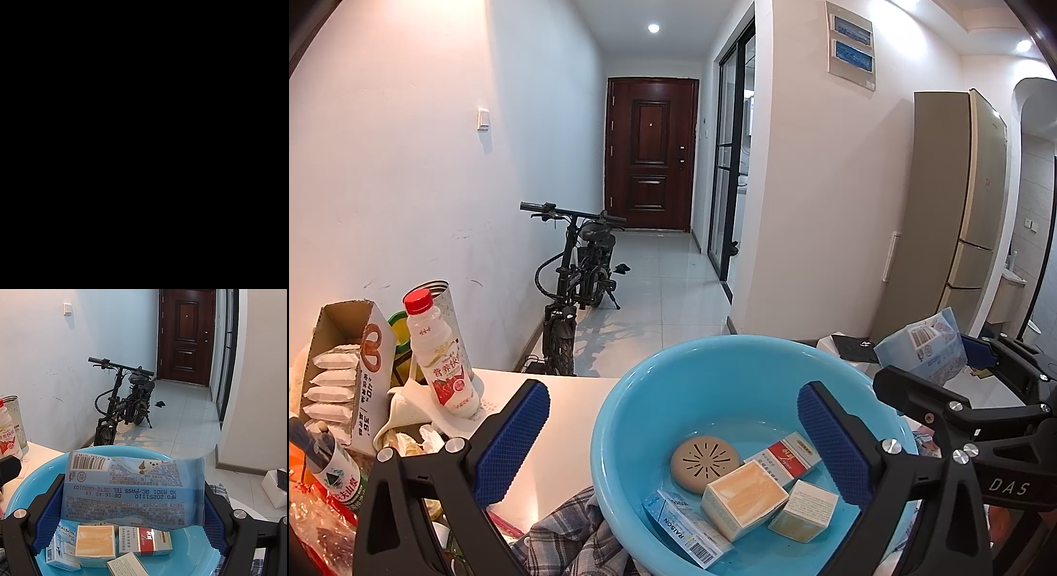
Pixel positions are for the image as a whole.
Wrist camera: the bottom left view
Could you check if the basin seen at (x=31, y=482) is closer to the camera than 10 cm? nope
Could you check if the point at (x=50, y=375) is closer to the camera than 60 cm? nope
Could you check if the point at (x=73, y=535) is closer to the camera than 10 cm? nope
Could you check if the point at (x=268, y=383) is closer to the camera than 230 cm? yep
Could you check if the point at (x=157, y=337) is closer to the camera than 200 cm? nope
Could you check if the point at (x=38, y=533) is closer to the camera than 4 cm? nope
